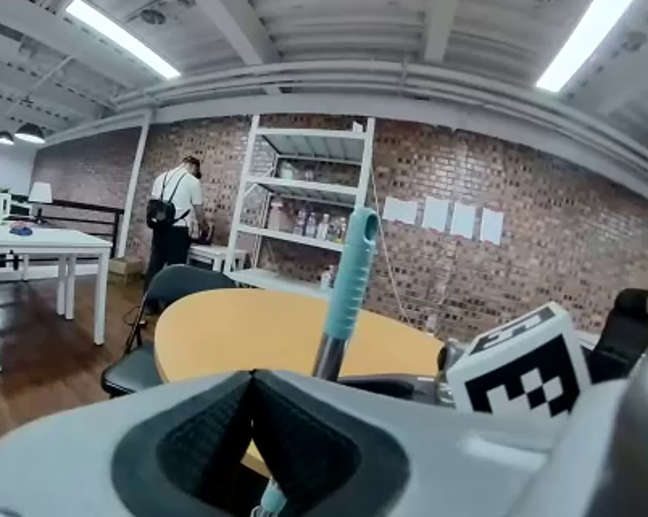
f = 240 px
point [319, 208] z distance from camera: 251 cm
point [211, 227] range from camera: 271 cm
point [255, 181] vs point [431, 297] nearer: point [255, 181]
foreground pick, point [33, 206] vs point [221, 150]: point [33, 206]
